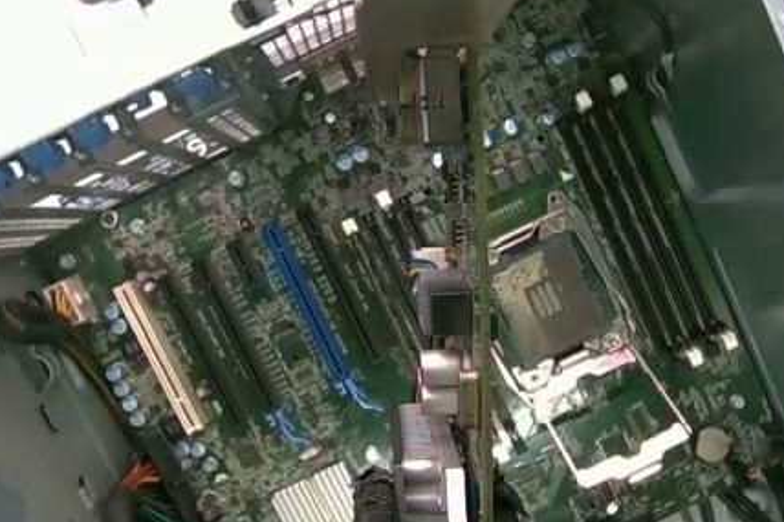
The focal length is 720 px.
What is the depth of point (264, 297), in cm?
38.5
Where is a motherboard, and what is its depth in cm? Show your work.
Pixel: (257, 326)
Edges: (129, 423), (687, 214)
Apparent size = √((687 - 129)² + (423 - 214)²) = 596 px
True size ≈ 31.8 cm
Distance = focal length · true size / apparent size = 720 · 31.8 / 596 = 38.4 cm
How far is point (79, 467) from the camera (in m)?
0.338
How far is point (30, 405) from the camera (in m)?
0.322
